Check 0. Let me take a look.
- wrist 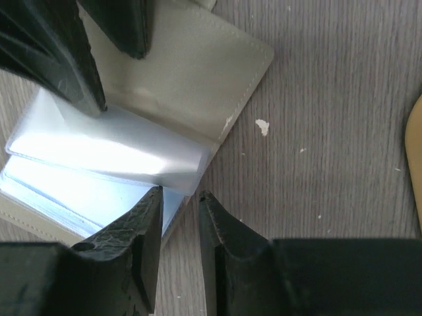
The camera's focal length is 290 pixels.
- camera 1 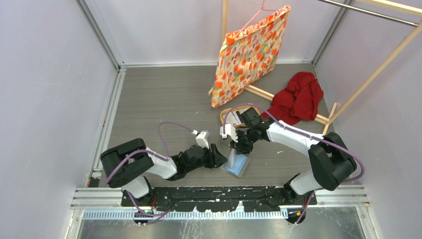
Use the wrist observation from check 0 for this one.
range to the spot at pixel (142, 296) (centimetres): 8.8
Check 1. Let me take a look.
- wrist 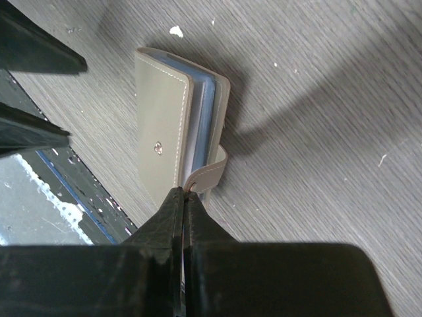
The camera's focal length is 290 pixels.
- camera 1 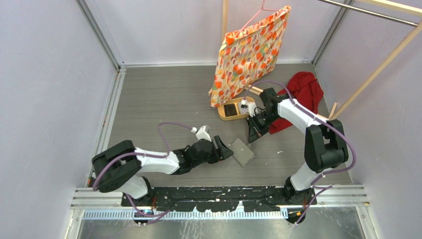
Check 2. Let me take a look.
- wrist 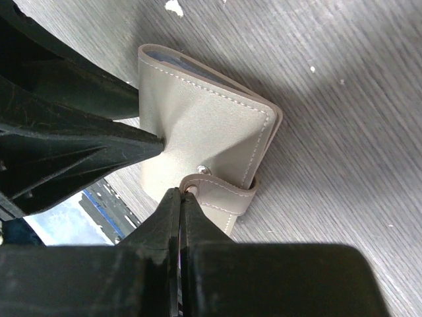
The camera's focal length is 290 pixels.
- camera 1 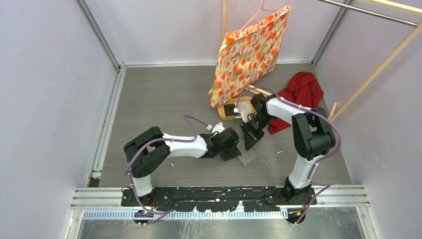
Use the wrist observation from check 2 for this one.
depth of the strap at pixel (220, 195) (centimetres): 14.8
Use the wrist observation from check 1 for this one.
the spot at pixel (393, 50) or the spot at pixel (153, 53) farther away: spot at pixel (153, 53)
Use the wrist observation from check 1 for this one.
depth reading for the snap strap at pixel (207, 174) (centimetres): 15.8
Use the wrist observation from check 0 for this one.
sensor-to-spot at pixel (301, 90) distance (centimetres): 16.4
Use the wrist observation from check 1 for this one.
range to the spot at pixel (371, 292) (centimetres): 3.3
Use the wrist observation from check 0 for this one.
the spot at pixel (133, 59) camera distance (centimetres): 16.0
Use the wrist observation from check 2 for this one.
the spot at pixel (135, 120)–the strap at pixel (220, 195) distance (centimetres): 8.4
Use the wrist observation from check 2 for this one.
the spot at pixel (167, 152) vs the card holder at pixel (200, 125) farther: spot at pixel (167, 152)
